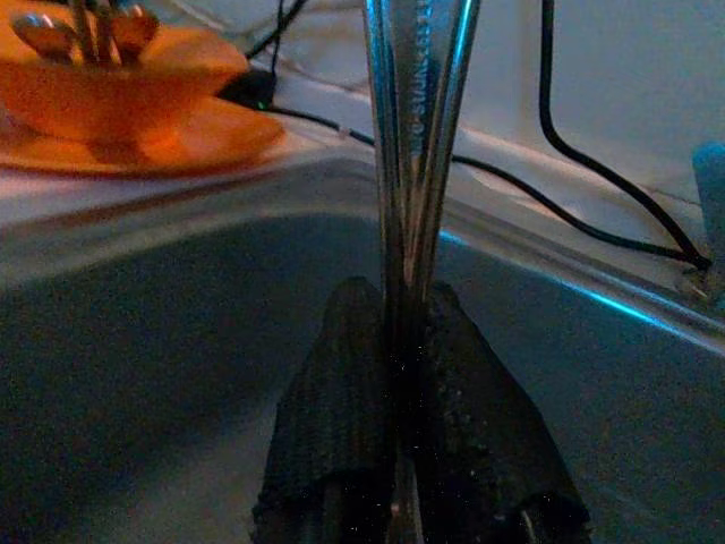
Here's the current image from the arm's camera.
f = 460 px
3D dist pixel [645, 360] to pixel [138, 368]: 26 cm
depth margin pixel [526, 294] over pixel [177, 273]: 5 cm
nearer of pixel [463, 169] and pixel [645, 360]: pixel [645, 360]
sensor-to-pixel [715, 434] distance: 23 cm
